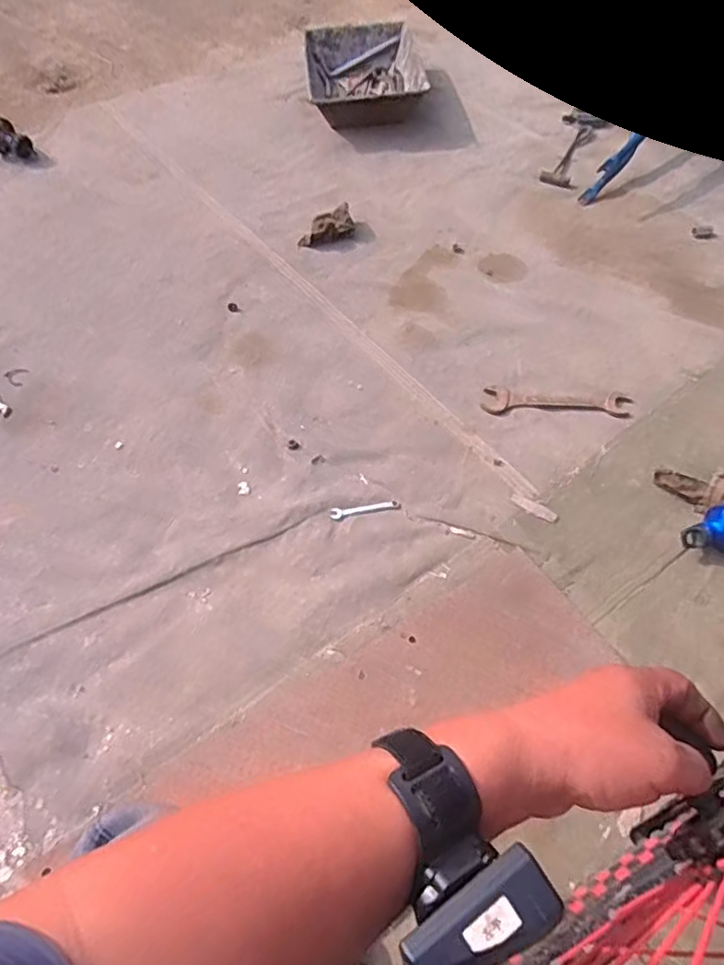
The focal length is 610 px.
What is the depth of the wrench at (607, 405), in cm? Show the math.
Edge pixels: (482, 401), (630, 410)
True size across the line of sight ≈ 26.6 cm
Size in the image = √((630 - 482)² + (410 - 401)²) = 148 px
Depth = focal length × true size / size in the image = 610 × 26.6 / 148 = 109.6 cm
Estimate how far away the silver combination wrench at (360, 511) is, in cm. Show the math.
Edge pixels: (329, 516), (400, 506)
True size across the line of sight ≈ 11.6 cm
Size in the image = √((400 - 329)² + (516 - 506)²) = 72 px
Depth = focal length × true size / size in the image = 610 × 11.6 / 72 = 98.3 cm
